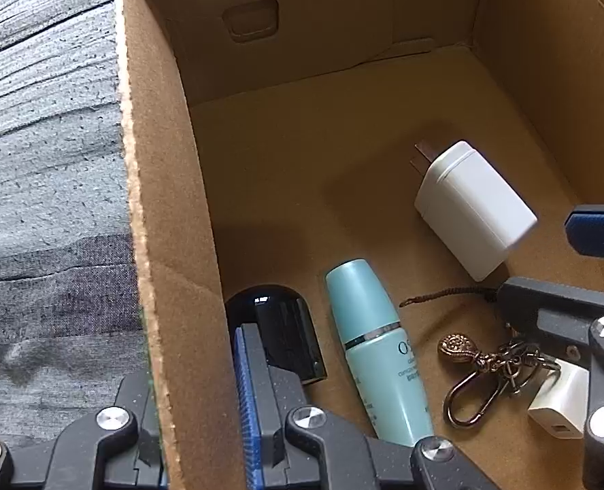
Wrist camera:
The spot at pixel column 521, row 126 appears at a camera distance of 0.23m.
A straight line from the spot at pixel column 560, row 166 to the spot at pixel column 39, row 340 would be 0.30m long.
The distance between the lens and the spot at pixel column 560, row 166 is 0.21m.
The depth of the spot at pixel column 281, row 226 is 0.20m.
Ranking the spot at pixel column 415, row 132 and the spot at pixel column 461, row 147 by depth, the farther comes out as the spot at pixel column 415, row 132.
